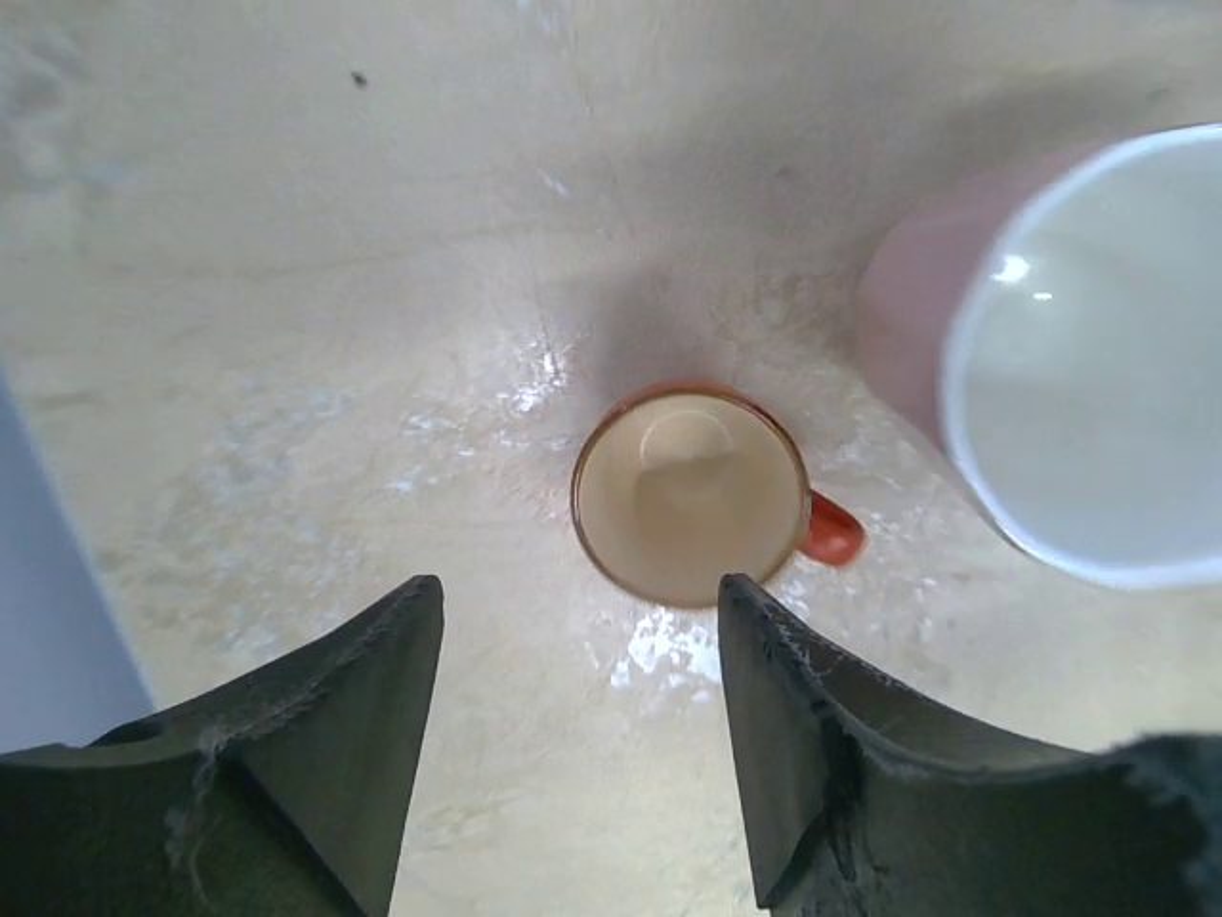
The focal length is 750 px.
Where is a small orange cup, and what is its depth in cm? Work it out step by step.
Location: (688, 493)
Edge pixels: (599, 568), (786, 430)
Size in pixels = √((786 − 599)² + (568 − 430)²) = 232 px
Physical size ≈ 6.5 cm
Distance = focal length × physical size ÷ size in pixels = 750 × 6.5 ÷ 232 = 21.0 cm
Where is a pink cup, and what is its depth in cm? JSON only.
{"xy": [1070, 363], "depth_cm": 21.9}
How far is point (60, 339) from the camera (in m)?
0.259
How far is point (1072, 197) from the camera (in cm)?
12.2
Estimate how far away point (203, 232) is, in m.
0.245
